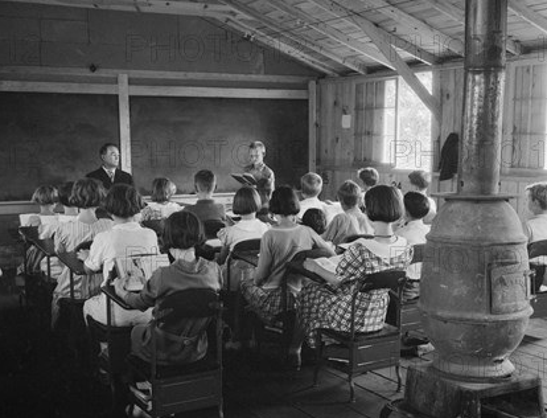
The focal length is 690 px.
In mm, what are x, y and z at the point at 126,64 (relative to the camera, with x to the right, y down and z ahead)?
(-2050, -2011, 9560)

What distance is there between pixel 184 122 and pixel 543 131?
5023mm

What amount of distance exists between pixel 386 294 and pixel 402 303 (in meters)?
0.44

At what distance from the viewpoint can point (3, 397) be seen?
13.4 feet

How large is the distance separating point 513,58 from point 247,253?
13.8 feet

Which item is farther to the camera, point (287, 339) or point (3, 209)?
point (3, 209)

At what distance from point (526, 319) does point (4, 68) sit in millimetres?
7513

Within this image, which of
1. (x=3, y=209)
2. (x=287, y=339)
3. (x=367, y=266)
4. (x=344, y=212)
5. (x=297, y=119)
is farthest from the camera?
(x=297, y=119)

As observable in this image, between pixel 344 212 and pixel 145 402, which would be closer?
pixel 145 402

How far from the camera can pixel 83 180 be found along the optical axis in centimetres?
507

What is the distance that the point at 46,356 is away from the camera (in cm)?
486

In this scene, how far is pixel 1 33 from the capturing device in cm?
875

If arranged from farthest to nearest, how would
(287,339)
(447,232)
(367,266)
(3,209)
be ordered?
(3,209), (287,339), (367,266), (447,232)

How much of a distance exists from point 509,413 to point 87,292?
113 inches

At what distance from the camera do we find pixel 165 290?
340 cm

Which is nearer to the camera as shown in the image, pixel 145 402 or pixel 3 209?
pixel 145 402

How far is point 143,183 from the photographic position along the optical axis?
32.4ft

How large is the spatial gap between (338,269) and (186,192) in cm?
646

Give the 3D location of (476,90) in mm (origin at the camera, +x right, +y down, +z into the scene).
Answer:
(964, -561, 3311)

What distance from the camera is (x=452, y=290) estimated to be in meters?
3.25

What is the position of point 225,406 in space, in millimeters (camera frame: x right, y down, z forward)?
(-286, 1173, 4035)

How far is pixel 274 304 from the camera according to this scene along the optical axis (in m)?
4.70

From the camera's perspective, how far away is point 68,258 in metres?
4.42
